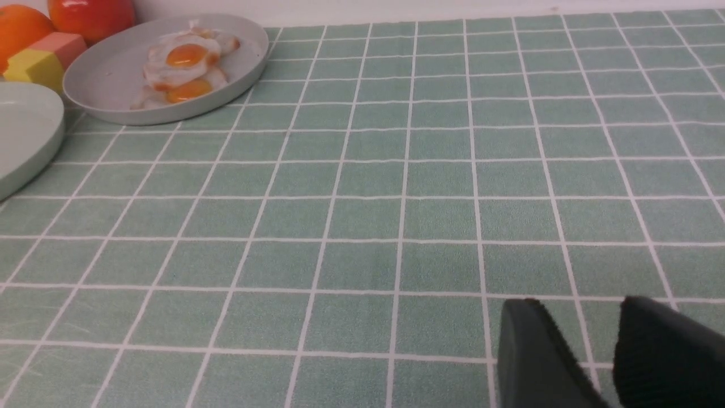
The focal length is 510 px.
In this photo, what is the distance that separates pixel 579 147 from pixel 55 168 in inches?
15.67

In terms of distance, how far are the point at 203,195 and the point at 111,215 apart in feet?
0.206

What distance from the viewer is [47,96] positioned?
450 mm

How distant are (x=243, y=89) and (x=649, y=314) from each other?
0.415m

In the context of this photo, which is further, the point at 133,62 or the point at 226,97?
the point at 133,62

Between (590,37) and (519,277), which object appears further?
(590,37)

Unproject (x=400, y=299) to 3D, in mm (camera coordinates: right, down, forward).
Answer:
(15, 48, 285)

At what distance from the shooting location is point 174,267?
31.7 centimetres

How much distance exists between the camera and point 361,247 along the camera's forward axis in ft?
1.034

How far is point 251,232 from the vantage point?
0.334 m

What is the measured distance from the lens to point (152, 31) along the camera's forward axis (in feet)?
1.776

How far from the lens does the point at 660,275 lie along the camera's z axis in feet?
0.926

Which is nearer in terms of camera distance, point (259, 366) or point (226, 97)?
point (259, 366)

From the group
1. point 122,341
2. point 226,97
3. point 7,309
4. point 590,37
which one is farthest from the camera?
point 590,37

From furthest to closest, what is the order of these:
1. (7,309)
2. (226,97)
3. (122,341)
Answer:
(226,97)
(7,309)
(122,341)

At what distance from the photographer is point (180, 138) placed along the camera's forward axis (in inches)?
16.57

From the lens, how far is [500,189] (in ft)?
1.125

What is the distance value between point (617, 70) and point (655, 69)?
31 mm

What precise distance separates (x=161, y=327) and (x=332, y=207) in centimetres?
12.7

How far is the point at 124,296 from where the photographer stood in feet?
0.999

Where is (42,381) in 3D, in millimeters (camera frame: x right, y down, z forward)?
(-171, 87, 267)

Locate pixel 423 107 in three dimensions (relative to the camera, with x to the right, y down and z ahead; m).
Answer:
(0.042, -0.087, 0.423)

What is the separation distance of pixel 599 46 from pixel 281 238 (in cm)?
34.7
